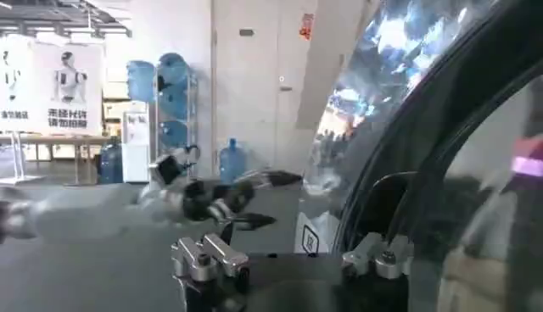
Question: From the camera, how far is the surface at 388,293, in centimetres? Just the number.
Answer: 13.1

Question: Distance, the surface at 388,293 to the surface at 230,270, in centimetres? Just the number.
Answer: 7.6

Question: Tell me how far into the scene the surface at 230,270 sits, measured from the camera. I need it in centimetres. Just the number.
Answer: 13.8

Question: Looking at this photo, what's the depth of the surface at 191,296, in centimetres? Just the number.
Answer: 13.0

